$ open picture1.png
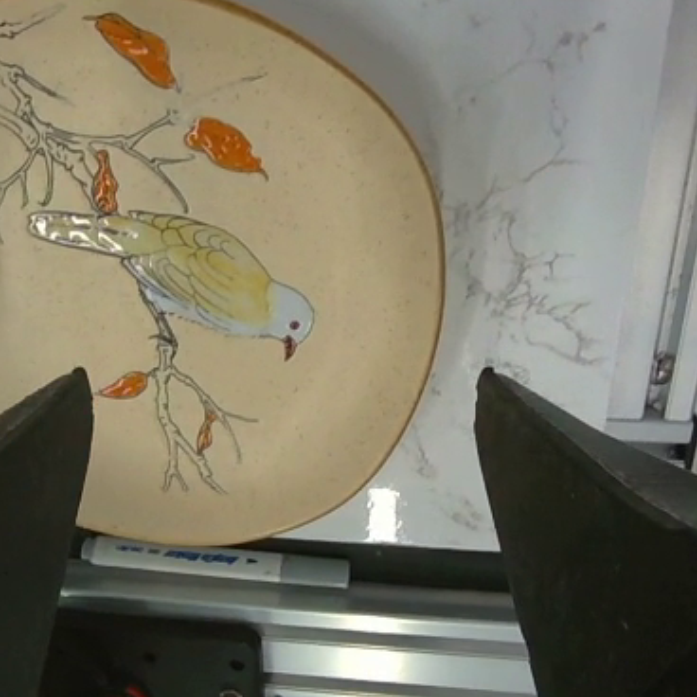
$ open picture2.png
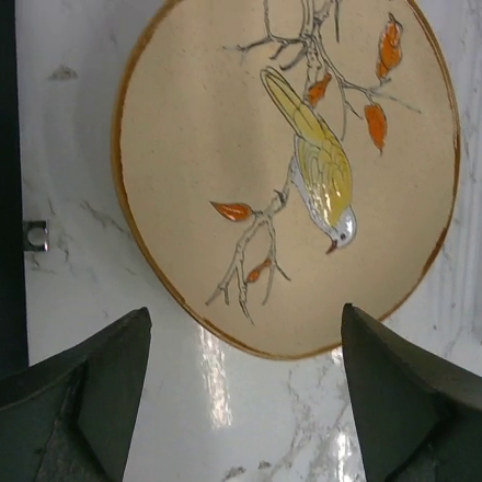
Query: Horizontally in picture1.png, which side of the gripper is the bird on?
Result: left
